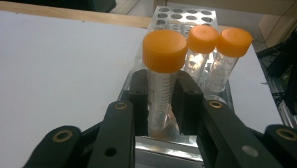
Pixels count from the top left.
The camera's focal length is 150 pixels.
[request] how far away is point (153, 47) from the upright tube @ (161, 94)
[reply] 3.0 centimeters
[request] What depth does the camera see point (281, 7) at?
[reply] 111.4 centimeters
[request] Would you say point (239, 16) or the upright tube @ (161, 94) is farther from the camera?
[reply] Point (239, 16)
